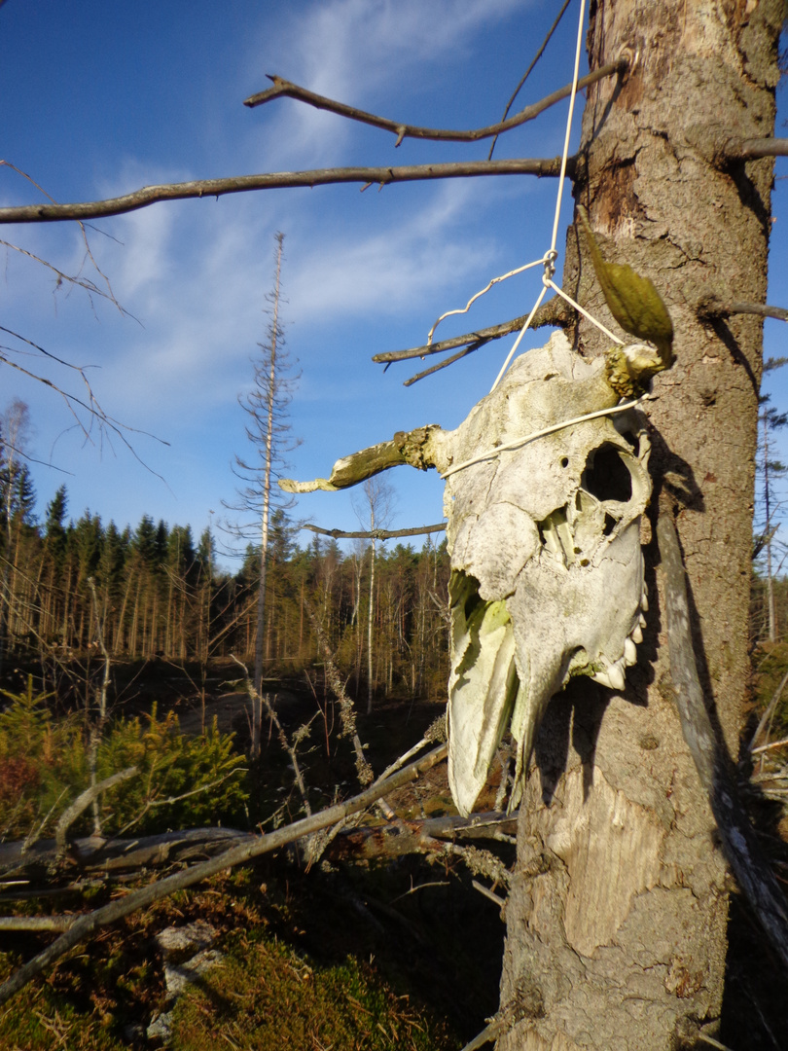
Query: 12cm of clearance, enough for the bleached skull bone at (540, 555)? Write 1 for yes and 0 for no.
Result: 0
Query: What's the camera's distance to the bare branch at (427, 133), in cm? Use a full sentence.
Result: The range from the camera to the bare branch at (427, 133) is 73.6cm.
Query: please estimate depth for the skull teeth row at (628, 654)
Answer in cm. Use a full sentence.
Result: Looking through the camera, the skull teeth row at (628, 654) is about 58.0cm away.
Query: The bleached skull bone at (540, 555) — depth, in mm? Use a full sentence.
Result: The camera sees the bleached skull bone at (540, 555) at a depth of 588mm.
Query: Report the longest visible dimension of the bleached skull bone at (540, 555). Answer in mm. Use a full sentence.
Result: The longest visible dimension of the bleached skull bone at (540, 555) is 423mm.
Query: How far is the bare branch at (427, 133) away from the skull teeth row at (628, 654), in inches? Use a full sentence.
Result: From the bare branch at (427, 133) to the skull teeth row at (628, 654) it is 22.9in.
